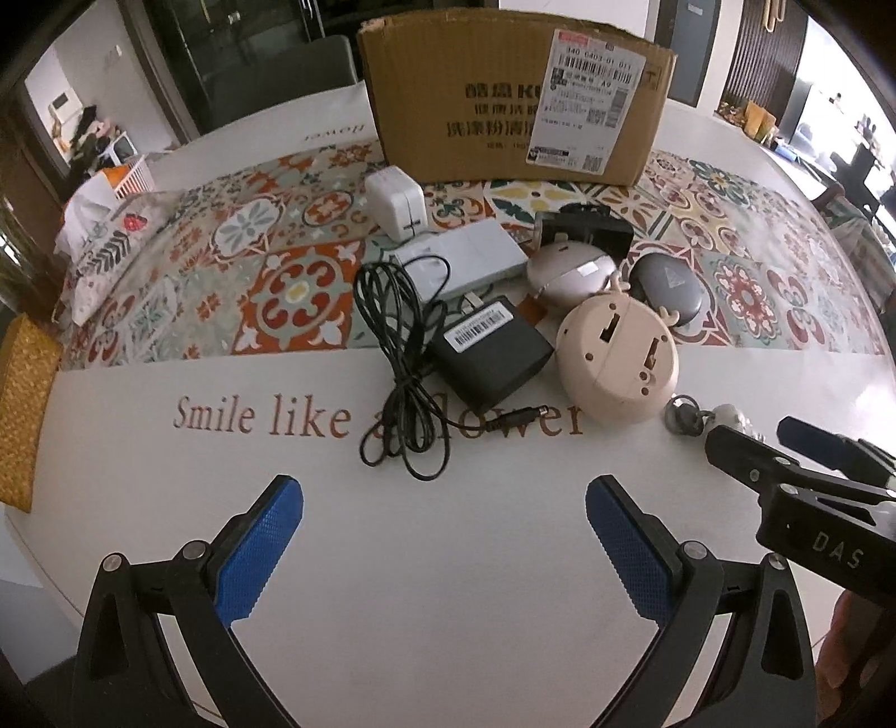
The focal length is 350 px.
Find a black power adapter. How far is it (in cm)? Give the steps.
Position in the image: (490, 352)
Edges: (448, 384), (525, 320)
Apparent size = √((525 − 448)² + (384 − 320)²) = 100 px
True size ≈ 5.1 cm
Depth = focal length × true size ÷ apparent size = 350 × 5.1 ÷ 100 = 17.8 cm
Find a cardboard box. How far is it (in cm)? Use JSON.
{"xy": [458, 102], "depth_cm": 19.2}
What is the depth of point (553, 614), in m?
0.139
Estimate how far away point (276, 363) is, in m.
0.208
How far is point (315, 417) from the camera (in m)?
0.190
